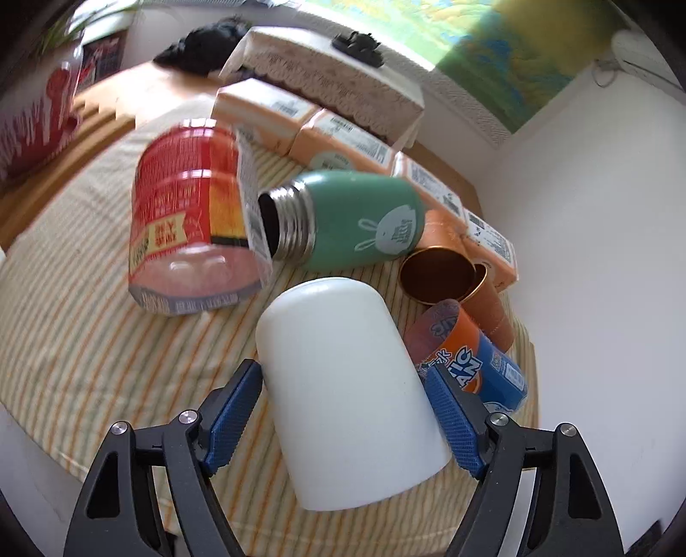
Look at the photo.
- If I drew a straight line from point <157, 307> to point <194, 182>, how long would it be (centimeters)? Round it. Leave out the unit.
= 8
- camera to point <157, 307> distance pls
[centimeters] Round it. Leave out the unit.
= 13
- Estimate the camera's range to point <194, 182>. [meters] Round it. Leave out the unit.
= 0.10
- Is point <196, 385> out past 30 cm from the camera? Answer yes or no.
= No
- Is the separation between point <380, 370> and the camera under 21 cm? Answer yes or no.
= Yes
